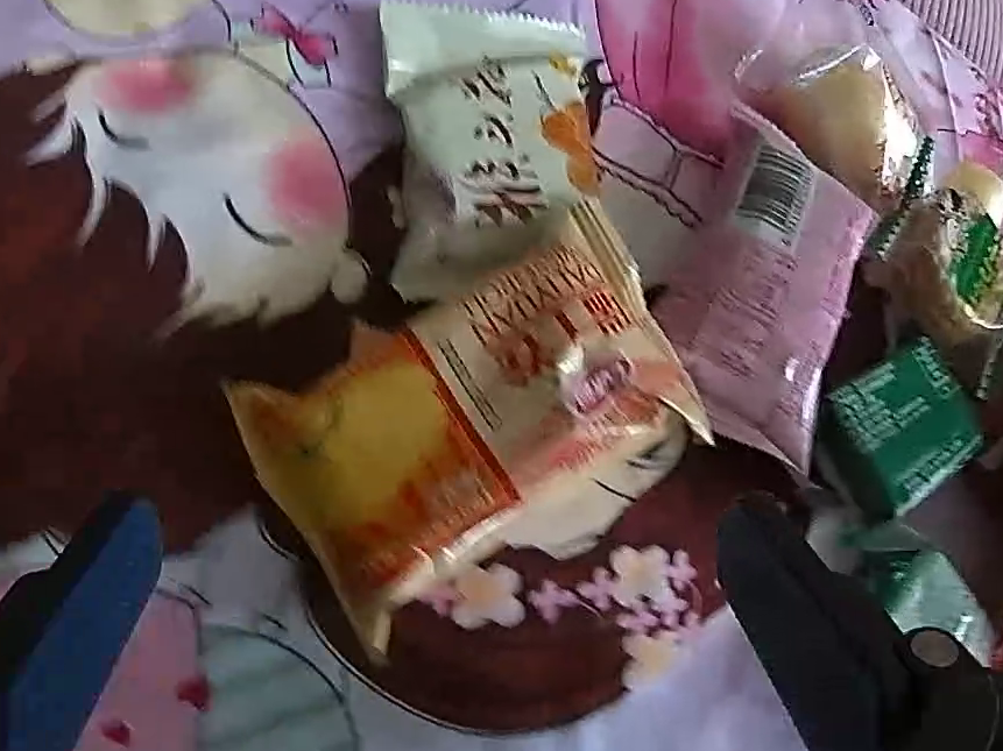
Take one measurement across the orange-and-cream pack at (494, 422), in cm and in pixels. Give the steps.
Physical size ≈ 8.9 cm
Edges: (295, 526), (662, 336)
Apparent size = √((662 − 295)² + (526 − 336)²) = 413 px
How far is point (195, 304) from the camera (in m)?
0.166
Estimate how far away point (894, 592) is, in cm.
15.8
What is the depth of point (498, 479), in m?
0.139
